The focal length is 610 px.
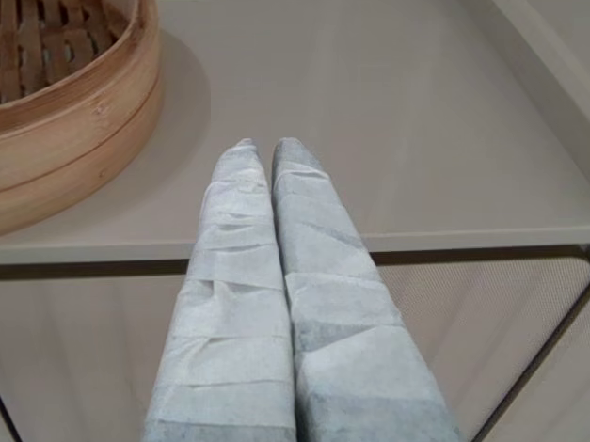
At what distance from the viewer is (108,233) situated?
0.346 m

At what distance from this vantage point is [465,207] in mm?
392

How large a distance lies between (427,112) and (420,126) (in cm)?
1.7

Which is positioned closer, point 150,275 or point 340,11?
point 150,275

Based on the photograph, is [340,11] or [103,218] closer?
[103,218]

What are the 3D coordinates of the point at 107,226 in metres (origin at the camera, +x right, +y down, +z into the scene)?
(-0.110, 0.003, 0.349)

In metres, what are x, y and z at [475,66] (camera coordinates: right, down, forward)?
(0.140, -0.122, 0.490)

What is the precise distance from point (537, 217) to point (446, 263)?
0.199 feet

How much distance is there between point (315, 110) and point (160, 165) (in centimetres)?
12.1

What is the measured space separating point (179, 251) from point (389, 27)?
28.4 centimetres

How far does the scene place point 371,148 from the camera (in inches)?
16.39

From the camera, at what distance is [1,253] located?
13.09 inches

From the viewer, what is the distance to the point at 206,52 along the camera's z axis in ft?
1.549

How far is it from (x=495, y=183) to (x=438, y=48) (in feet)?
0.492

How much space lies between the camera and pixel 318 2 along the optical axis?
537 mm

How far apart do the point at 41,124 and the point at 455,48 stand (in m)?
0.343

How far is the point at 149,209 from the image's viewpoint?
36.1cm

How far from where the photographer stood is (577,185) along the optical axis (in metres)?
0.415

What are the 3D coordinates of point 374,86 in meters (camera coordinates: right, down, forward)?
(0.058, -0.101, 0.461)

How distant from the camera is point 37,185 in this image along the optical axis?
1.063 ft
